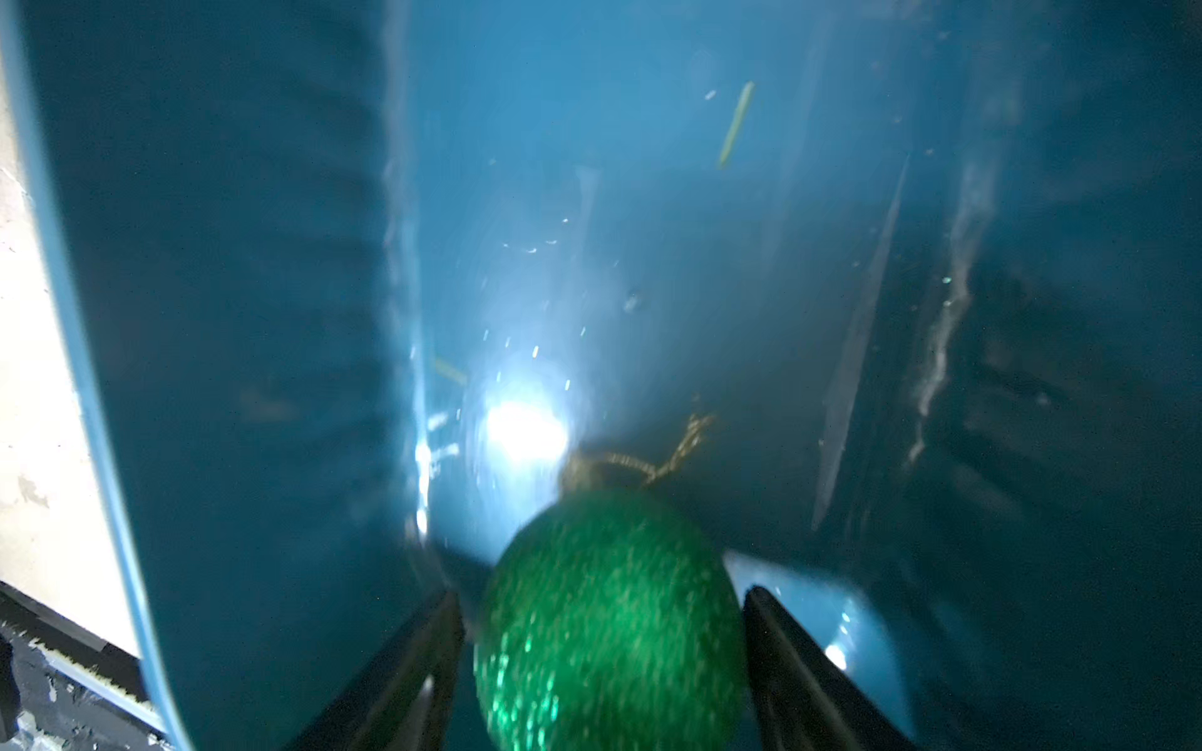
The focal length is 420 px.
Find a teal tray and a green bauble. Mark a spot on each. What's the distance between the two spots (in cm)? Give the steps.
Teal tray: at (228, 325), depth ≈ 8.6 cm
Green bauble: at (612, 625), depth ≈ 7.6 cm
Gap in the image plane ≈ 9.4 cm
Depth gap = 8.6 − 7.6 = 1.0 cm
Total distance = √(gap in the image plane² + depth gap²) = √(9.4² + 1.0²) = 9.5 cm
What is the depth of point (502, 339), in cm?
11.8
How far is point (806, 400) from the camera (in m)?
0.101
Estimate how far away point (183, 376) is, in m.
0.081
